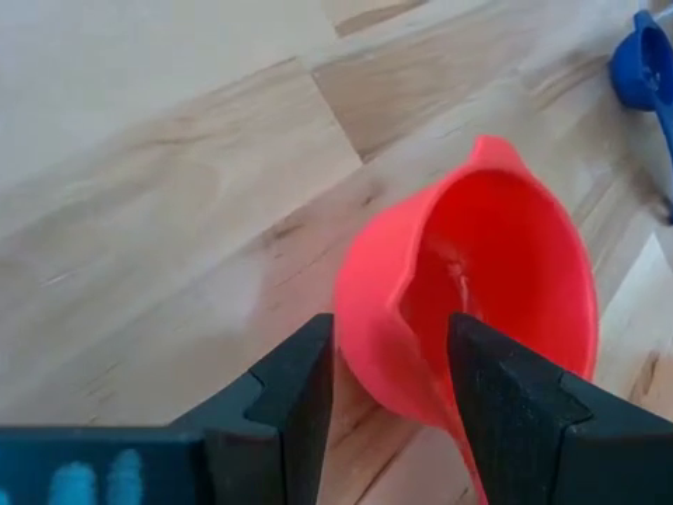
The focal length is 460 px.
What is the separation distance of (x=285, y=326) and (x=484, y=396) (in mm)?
71

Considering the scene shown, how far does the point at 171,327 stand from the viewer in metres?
0.123

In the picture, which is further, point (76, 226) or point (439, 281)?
point (439, 281)

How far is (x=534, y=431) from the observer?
6.5 cm

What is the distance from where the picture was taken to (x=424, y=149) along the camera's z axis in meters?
0.182

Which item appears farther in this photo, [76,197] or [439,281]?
[439,281]

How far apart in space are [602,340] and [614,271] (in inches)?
1.67

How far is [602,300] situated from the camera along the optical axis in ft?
0.762

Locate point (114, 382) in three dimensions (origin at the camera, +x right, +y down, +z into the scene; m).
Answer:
(-0.055, 0.032, 0.114)

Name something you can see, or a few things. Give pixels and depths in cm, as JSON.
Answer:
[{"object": "red cup", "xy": [492, 309], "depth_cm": 16.4}]

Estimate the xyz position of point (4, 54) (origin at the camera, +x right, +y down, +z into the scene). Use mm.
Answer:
(-81, -48, 113)

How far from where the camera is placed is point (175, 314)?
124mm

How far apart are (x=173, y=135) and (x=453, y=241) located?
9.8cm

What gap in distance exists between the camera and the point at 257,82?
0.148 meters

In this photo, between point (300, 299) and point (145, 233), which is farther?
point (300, 299)

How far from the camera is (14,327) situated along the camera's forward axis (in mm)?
105

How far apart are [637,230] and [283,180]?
23.0 centimetres

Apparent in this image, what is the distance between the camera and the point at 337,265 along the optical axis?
15.2 cm
